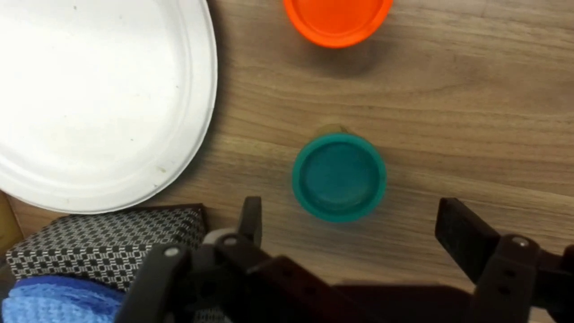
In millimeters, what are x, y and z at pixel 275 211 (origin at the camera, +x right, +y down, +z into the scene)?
(-10, 36, 249)

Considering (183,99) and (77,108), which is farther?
(77,108)

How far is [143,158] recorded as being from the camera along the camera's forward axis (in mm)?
235

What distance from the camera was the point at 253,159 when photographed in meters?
0.236

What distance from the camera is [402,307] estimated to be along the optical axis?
8.7cm

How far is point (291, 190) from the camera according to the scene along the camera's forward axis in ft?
0.793

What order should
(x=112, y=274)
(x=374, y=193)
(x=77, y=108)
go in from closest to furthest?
(x=374, y=193), (x=112, y=274), (x=77, y=108)

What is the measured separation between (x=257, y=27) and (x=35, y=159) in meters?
0.193

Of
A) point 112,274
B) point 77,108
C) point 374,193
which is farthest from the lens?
point 77,108

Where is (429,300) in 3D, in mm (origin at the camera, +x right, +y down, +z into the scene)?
(38, 37, 90)

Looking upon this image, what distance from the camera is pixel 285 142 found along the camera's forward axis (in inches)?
9.05

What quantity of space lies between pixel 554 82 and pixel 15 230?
40.7 cm

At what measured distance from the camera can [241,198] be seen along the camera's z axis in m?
0.248

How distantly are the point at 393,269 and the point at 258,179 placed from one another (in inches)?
4.95

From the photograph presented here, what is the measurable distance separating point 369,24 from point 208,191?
16.2 centimetres

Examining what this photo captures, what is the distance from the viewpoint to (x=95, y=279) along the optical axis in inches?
8.10

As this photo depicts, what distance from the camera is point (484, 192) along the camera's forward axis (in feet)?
0.750

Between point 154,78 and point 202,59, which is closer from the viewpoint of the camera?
point 202,59

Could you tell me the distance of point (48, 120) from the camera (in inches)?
9.39

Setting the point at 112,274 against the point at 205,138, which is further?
the point at 205,138

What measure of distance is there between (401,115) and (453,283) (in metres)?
0.141

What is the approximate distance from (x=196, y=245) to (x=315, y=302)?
0.534 ft

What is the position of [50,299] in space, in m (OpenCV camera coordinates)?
(-0.136, 0.078, 0.188)
